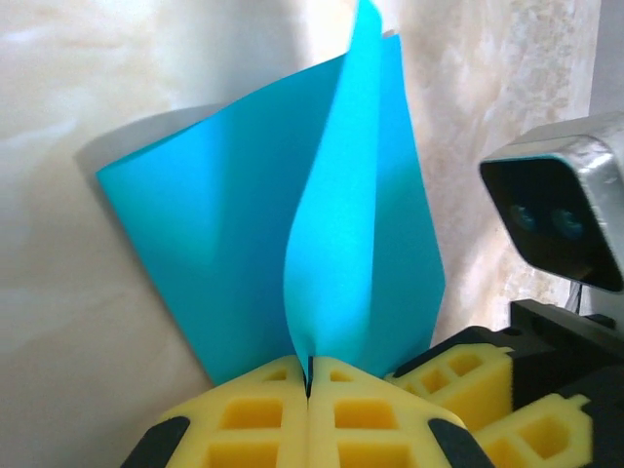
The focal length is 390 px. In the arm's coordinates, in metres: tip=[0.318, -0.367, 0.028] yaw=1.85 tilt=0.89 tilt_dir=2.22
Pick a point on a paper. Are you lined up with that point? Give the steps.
Paper: pixel (276, 219)
Where the gripper would land if lowered straight down: (278, 363)
Offset right in the picture ≈ -0.006 m
Offset up in the picture ≈ 0.039 m
Picture right, in the arm's axes = (cos(yaw), sin(yaw)) = (cos(1.85), sin(1.85)) = (-0.276, 0.961)
Picture up, in the arm's axes = (-sin(yaw), cos(yaw)) = (-0.961, -0.276)
Move = offset right × picture right + offset up × picture up = -0.006 × (-0.276, 0.961) + 0.039 × (-0.961, -0.276) = (-0.036, -0.017) m
Target = tip + move = (0.318, -0.367) + (-0.036, -0.017) = (0.282, -0.384) m
Distance to move = √((-0.036)² + (-0.017)²) = 0.040 m
Lined up (within 0.02 m)? 0.040 ≥ 0.02, so no
